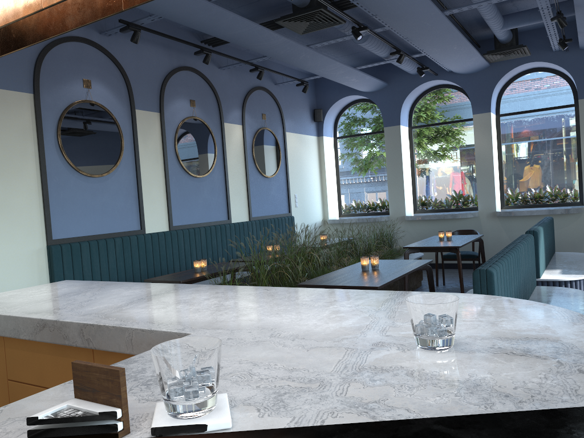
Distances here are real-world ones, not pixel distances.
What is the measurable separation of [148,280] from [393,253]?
12.0ft

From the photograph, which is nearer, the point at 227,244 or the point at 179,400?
the point at 179,400

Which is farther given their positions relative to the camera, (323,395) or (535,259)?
(535,259)

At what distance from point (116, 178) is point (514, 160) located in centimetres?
669

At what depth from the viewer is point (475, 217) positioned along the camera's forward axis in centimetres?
870

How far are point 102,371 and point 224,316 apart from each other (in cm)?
75

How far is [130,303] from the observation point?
1.84 m

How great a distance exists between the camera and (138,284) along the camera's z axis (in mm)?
2284

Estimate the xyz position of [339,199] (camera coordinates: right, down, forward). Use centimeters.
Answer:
(99, -42, 1067)

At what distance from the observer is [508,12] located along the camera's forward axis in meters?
7.28

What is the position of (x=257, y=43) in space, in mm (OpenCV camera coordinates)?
(-423, -2156, 6196)

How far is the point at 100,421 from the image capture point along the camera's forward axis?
0.75 meters

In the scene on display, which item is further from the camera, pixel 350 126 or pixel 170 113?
pixel 350 126

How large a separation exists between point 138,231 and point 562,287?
4.62m

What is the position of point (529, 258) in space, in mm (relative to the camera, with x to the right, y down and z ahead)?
(2074, 341, 4416)

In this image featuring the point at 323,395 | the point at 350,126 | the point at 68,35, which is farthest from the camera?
the point at 350,126

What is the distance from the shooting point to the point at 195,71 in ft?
23.4

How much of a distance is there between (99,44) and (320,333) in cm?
553

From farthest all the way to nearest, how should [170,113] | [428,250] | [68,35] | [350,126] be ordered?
[350,126]
[170,113]
[428,250]
[68,35]

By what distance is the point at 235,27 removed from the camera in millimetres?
5654

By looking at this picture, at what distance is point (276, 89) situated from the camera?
354 inches

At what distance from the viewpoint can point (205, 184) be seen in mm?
7253

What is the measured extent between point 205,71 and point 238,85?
2.59 feet
